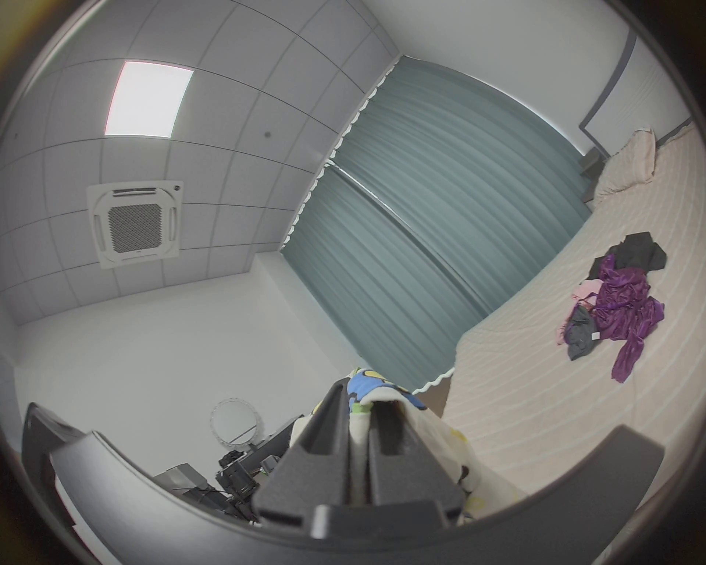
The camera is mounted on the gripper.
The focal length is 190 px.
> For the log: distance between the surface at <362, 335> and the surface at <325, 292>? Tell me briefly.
About 0.78 metres, straight-line.
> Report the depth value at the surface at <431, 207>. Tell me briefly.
It's about 1.70 metres away.
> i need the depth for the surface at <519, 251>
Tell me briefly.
Depth: 1.34 metres.
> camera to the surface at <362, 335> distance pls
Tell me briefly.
It's 2.47 metres away.
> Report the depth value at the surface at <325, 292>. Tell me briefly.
About 2.67 metres from the camera.
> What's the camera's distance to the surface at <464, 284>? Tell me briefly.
Somewhere near 1.64 metres.
